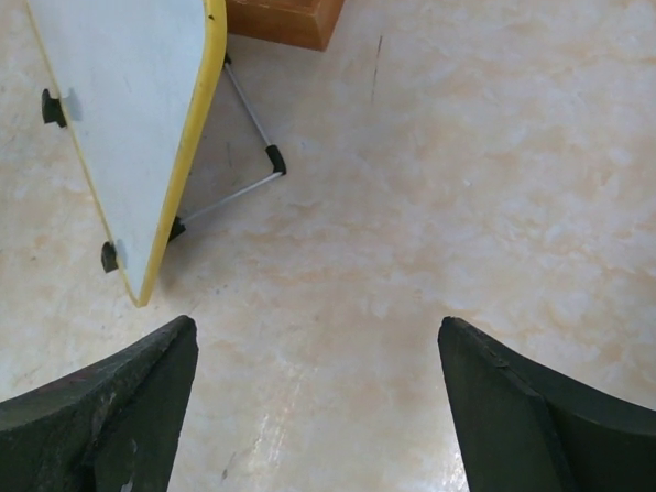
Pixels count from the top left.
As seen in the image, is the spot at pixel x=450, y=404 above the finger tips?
no
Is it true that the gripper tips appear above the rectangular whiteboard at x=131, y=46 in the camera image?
no
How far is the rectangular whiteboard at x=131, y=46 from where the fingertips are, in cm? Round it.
17 cm
